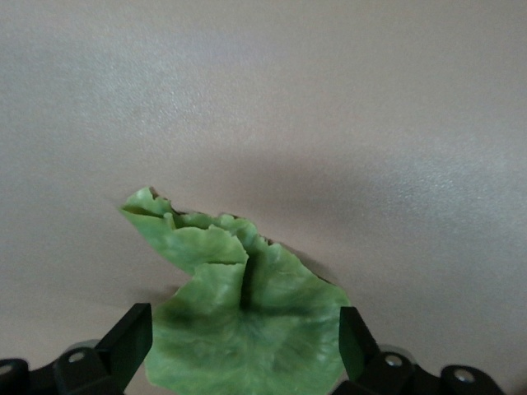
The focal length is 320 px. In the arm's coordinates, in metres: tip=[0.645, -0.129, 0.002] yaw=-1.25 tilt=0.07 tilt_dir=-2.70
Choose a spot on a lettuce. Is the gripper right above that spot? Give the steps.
Lettuce: pixel (240, 329)
Going straight down, the gripper lands at: (246, 320)
Gap right in the picture ≈ -0.004 m
Gap up in the picture ≈ -0.005 m
Picture right, in the arm's axes = (cos(yaw), sin(yaw)) = (cos(-1.25), sin(-1.25)) = (0.315, -0.949)
Picture up, in the arm's axes = (-sin(yaw), cos(yaw)) = (0.949, 0.315)
Move = gap right * picture right + gap up * picture up = -0.004 * (0.315, -0.949) + (-0.005) * (0.949, 0.315) = (-0.006, 0.002) m
Goal = tip + move = (0.645, -0.129) + (-0.006, 0.002) = (0.639, -0.127) m
Distance to move = sqrt((-0.006)^2 + 0.002^2) = 0.006 m
Lined up (within 0.02 m)? 0.006 < 0.02, so yes
